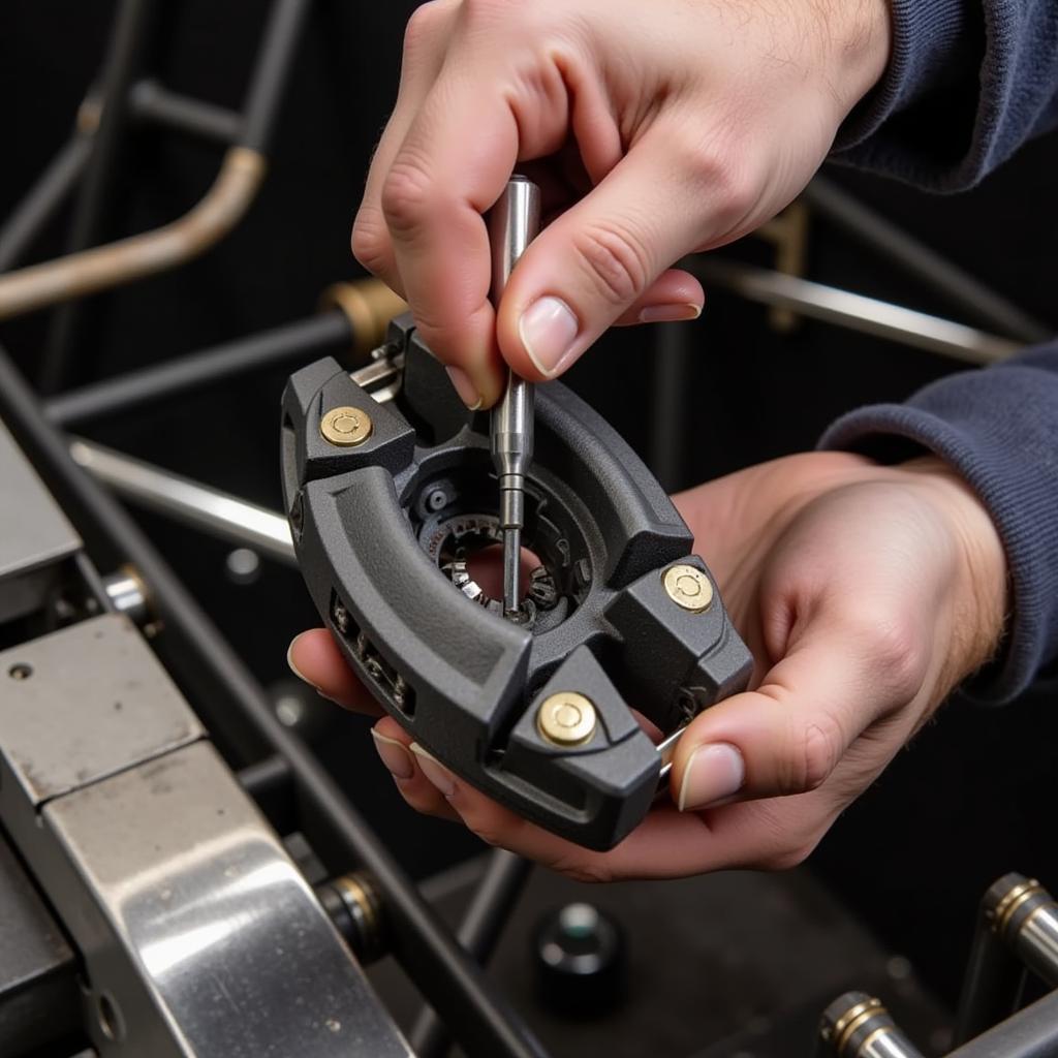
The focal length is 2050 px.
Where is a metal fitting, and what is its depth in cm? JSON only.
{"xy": [355, 913], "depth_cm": 55.4}
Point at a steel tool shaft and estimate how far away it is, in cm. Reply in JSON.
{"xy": [518, 394], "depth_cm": 52.8}
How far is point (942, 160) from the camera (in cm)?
66.8
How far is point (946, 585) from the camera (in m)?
0.615
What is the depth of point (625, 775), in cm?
46.8
